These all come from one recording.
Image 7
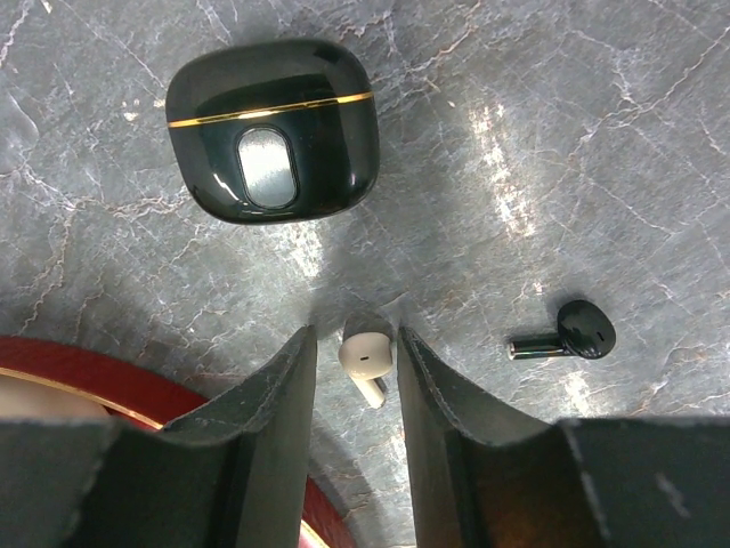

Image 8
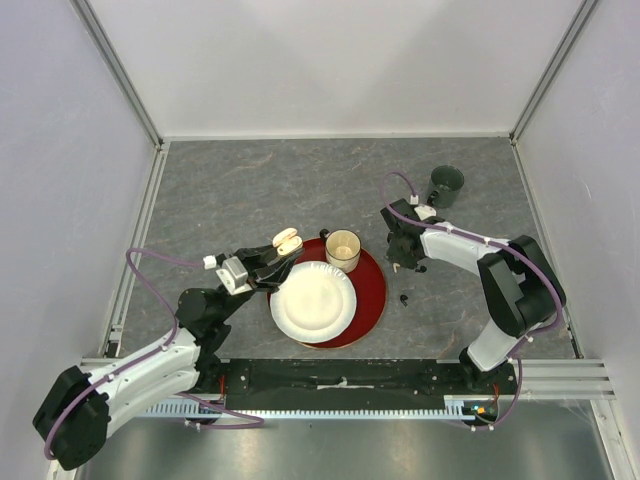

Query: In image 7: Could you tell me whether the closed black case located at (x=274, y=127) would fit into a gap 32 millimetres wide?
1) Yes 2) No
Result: 2) No
